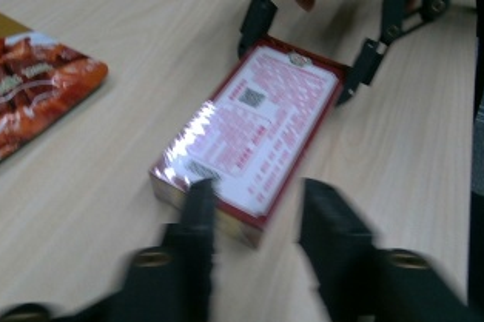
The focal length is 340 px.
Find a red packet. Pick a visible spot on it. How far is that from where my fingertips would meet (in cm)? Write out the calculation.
Where the fingertips would meet: at (258, 207), depth ≈ 11.4 cm
Red packet: at (239, 144), depth ≈ 16.4 cm
Ahead = object depth − fingertip depth = 16.4 − 11.4 = 5.0 cm
Right of the fingertips ≈ -0.5 cm
Down from the fingertips ≈ -2.7 cm
Straight-line distance = √(ahead² + right² + down²) = √(5.0² + (-0.5)² + (-2.7)²) = 5.7 cm
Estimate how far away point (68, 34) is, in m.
0.232
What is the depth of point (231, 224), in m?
0.151
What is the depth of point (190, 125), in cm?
16.7
